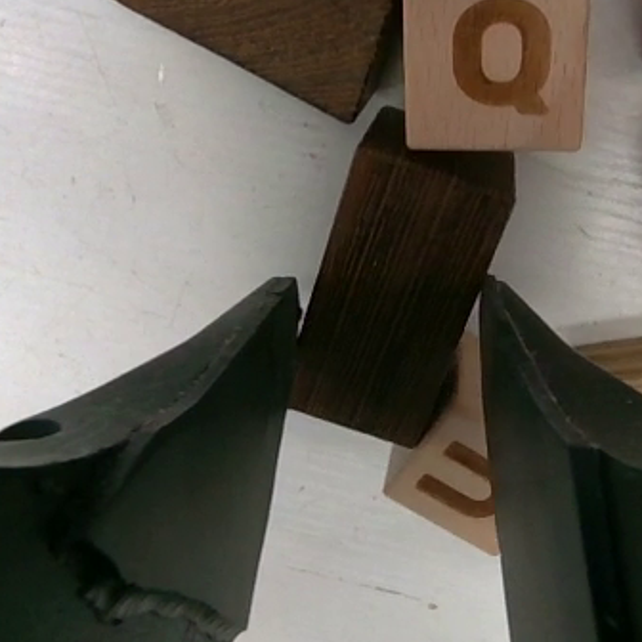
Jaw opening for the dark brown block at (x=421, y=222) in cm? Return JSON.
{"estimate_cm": 2.9}
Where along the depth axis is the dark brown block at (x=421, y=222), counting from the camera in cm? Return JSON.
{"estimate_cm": 13.5}
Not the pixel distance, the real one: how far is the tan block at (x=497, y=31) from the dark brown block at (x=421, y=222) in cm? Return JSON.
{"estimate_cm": 3.6}
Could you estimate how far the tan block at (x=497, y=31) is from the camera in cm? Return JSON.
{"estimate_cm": 12.1}
